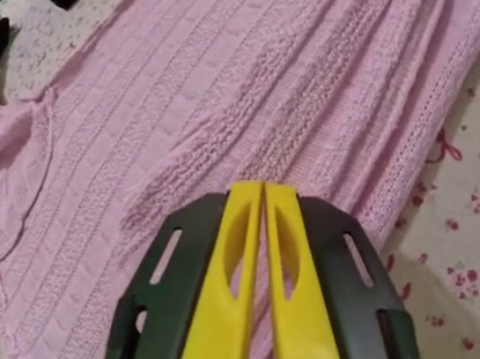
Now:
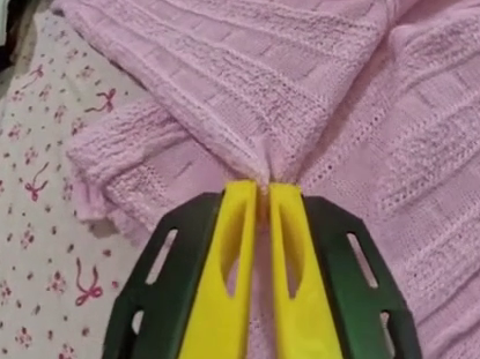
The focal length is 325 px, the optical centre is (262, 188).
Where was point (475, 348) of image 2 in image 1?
out of view
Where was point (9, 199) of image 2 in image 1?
out of view
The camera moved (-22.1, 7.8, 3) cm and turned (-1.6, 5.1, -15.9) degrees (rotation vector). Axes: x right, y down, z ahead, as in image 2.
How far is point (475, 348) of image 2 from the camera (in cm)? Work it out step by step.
Same point in image 1: out of view, so can't triangulate
Estimated depth: about 13.9 cm
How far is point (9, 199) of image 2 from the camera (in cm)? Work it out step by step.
Same point in image 1: out of view, so can't triangulate
Estimated depth: about 25.9 cm
